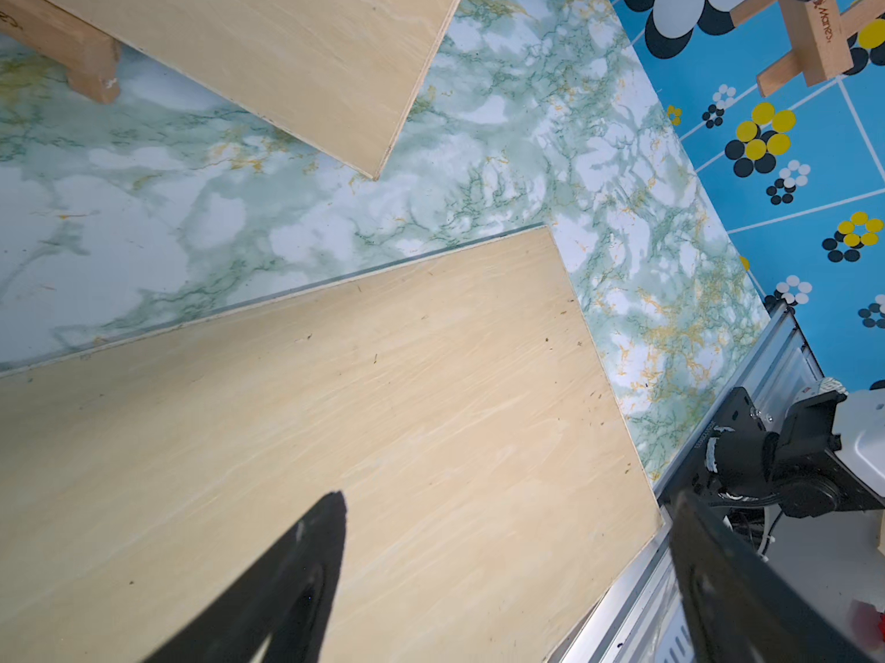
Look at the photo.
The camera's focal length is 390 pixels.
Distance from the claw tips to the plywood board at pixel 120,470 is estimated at 230 mm.
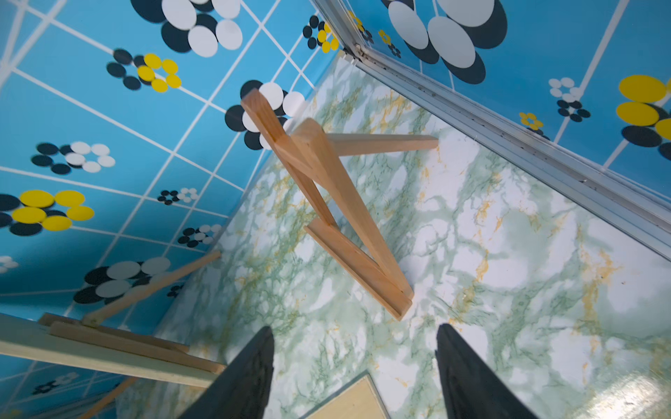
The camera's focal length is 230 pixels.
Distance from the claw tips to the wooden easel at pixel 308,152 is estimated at 92 mm.
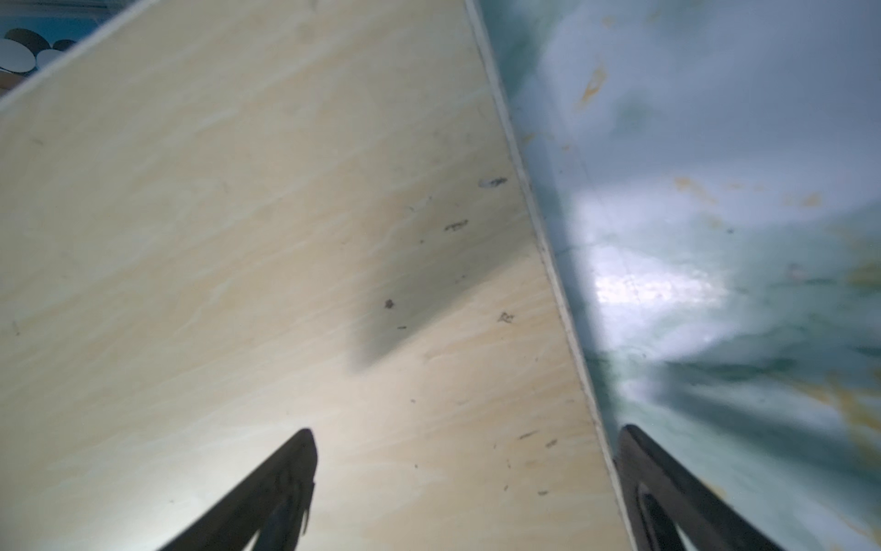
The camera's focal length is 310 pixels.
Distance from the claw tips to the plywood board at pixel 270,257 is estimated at 97 mm.
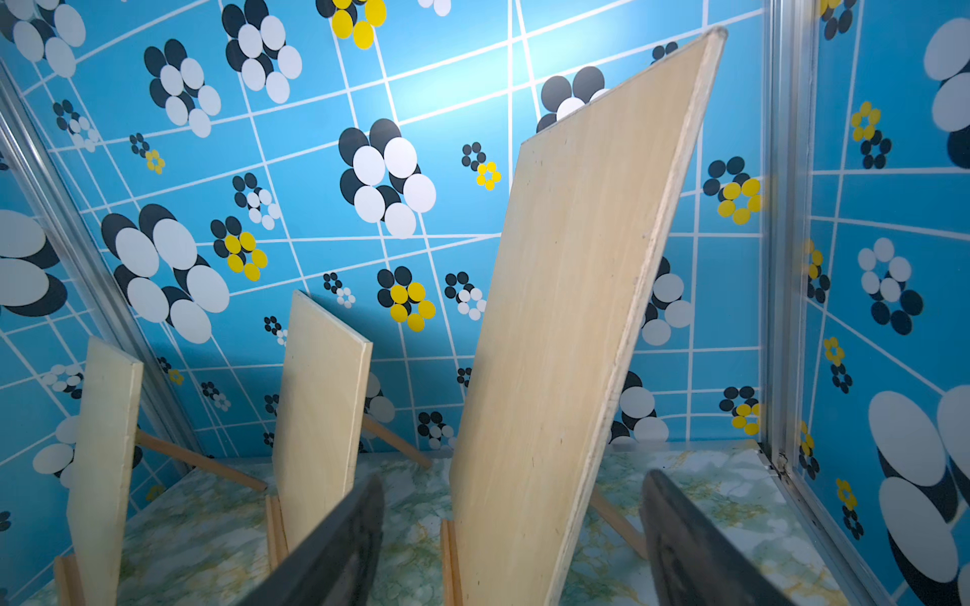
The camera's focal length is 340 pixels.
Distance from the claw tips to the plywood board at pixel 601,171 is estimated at 176 mm.
